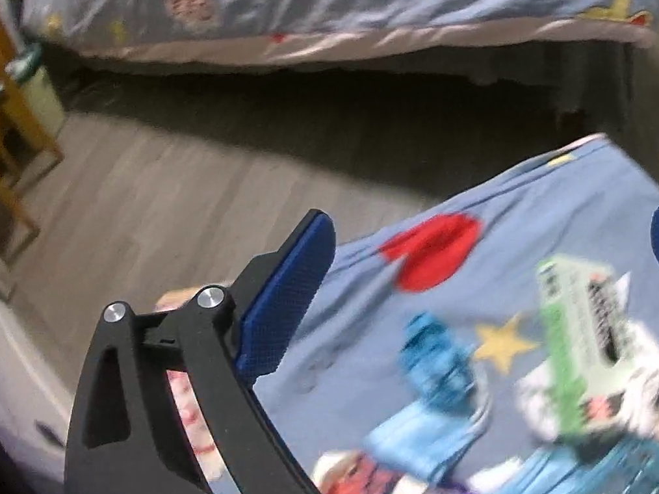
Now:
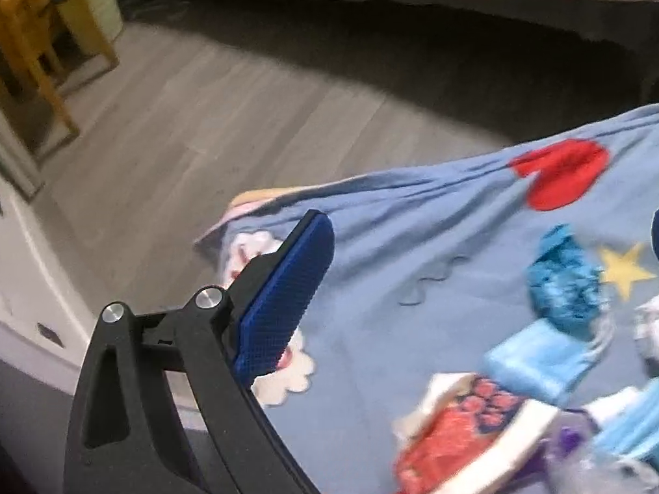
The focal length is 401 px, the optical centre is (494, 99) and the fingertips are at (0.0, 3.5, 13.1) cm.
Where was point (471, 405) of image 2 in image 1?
[357, 479]
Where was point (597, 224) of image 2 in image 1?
[470, 301]
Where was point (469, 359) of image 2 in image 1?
[354, 439]
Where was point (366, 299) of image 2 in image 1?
[270, 386]
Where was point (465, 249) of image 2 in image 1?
[344, 338]
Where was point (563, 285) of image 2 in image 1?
[428, 371]
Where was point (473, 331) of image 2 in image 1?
[361, 412]
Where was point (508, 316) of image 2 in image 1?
[392, 396]
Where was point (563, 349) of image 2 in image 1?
[439, 428]
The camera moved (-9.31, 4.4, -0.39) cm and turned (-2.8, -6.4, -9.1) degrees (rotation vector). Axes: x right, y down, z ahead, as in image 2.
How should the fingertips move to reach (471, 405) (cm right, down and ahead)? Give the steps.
Match in image 1: (357, 479)
Lens distortion: too large to triangulate
Depth ≈ 18.1 cm
Right of the camera ≈ -1.3 cm
Down from the camera ≈ 17.6 cm
Offset = (right, down, depth) − fingertips = (-1.3, 17.6, 18.1) − (0.0, 3.5, 13.1) = (-1.3, 14.1, 5.0) cm
Between the fingers? no
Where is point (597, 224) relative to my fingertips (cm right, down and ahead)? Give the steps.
Match in image 1: (470, 301)
Lens distortion: too large to triangulate
Depth ≈ 30.8 cm
Right of the camera ≈ 8.4 cm
Down from the camera ≈ 10.2 cm
Offset = (right, down, depth) − fingertips = (8.4, 10.2, 30.8) − (0.0, 3.5, 13.1) = (8.4, 6.7, 17.7) cm
Between the fingers? no
